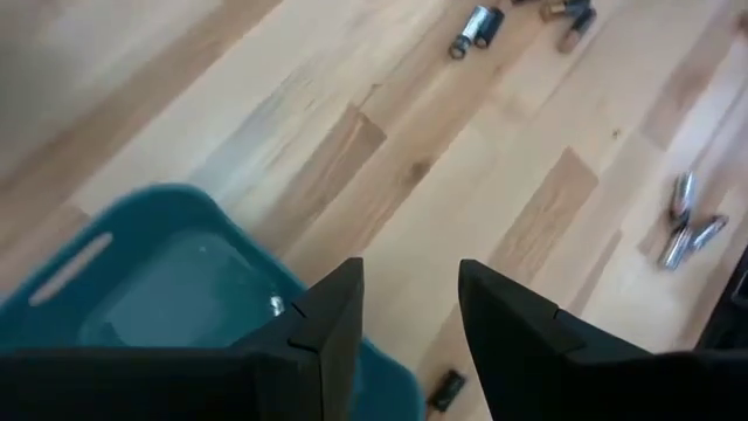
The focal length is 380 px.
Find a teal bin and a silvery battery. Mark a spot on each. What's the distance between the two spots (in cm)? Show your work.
Teal bin: at (178, 285), depth: about 26.0 cm
Silvery battery: at (676, 252), depth: about 37.3 cm
Difference in the image plane: about 43.5 cm
Depth difference = 37.3 - 26.0 = 11.3 cm
Distance = sqrt(difference in the image plane^2 + depth difference^2) = sqrt(43.5^2 + 11.3^2) = 44.9 cm
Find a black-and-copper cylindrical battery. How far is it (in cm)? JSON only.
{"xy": [586, 19], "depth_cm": 35.7}
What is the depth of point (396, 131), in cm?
31.1
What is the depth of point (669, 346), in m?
0.368
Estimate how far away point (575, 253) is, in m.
0.348
